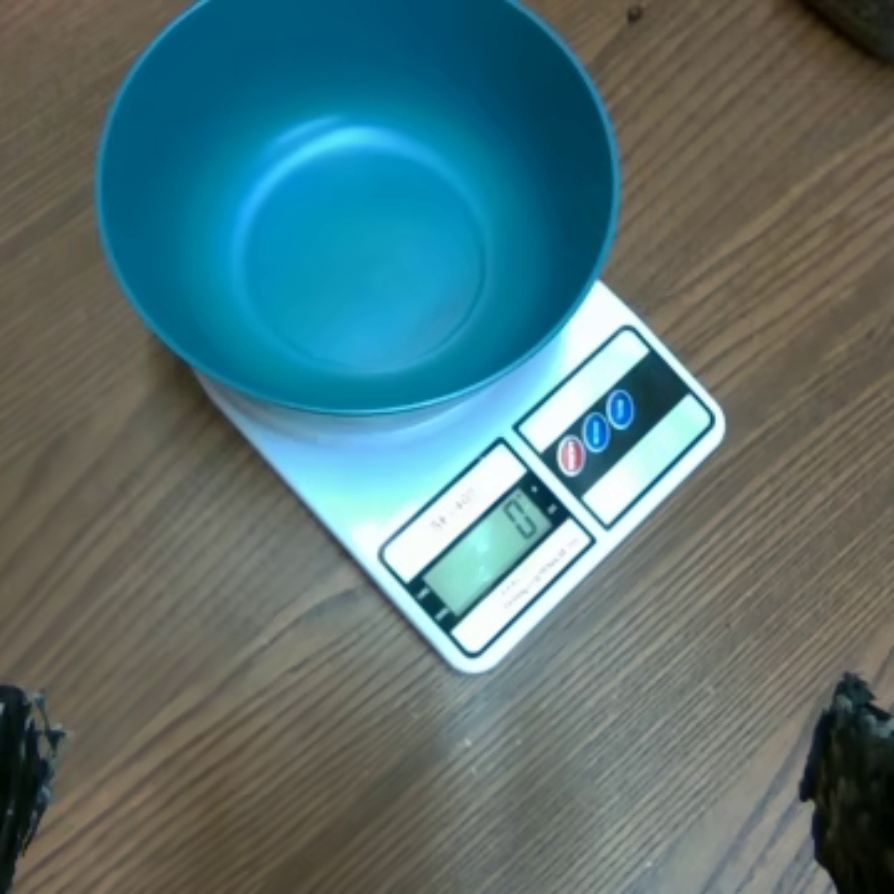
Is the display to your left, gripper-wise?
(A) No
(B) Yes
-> A
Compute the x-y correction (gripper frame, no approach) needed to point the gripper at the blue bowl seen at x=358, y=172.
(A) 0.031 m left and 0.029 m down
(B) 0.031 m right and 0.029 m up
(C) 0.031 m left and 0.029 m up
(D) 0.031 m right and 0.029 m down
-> C
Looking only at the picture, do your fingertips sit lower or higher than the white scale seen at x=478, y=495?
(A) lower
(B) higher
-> A
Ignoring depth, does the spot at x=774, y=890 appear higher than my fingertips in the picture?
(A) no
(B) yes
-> A
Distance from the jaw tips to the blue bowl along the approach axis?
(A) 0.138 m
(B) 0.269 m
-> B
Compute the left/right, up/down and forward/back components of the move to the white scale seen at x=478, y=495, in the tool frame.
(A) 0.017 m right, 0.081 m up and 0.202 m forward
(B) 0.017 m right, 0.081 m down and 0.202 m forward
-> B
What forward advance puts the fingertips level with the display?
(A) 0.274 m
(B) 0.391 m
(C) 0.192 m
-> C
